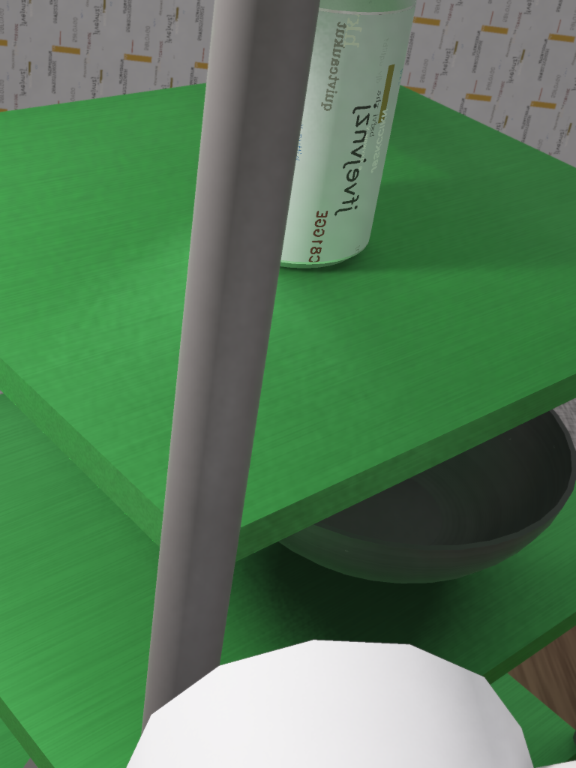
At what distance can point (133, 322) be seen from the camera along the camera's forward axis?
1.324 feet

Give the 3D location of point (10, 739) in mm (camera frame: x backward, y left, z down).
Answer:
(-652, 163, 209)

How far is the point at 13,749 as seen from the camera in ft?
2.12

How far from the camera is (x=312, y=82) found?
0.41 m

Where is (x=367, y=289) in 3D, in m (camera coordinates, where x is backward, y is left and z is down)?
(-0.450, -0.032, -0.038)

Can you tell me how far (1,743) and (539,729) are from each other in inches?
13.22

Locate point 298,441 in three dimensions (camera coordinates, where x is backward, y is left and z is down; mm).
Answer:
(-356, -3, 18)

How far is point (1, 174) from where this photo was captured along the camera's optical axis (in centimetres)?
49.2

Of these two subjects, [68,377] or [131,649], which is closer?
[68,377]

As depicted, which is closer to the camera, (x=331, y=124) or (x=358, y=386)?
(x=358, y=386)

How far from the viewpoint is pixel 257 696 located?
0.25 meters

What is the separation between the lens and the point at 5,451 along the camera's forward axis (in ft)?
1.98

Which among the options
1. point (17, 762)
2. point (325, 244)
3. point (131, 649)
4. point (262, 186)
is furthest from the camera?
point (17, 762)

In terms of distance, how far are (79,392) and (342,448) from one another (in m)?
0.09

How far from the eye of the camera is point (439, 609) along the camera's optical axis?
547 millimetres

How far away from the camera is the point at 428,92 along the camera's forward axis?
251.5 cm

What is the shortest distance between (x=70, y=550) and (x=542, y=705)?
1.169 ft

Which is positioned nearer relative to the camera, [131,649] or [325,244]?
[325,244]

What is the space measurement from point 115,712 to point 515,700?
352 mm

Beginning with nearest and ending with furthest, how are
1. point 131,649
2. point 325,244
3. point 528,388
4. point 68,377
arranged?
point 68,377 → point 528,388 → point 325,244 → point 131,649

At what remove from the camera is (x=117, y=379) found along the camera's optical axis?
0.37 meters

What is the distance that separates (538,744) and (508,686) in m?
0.05

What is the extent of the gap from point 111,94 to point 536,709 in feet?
6.62
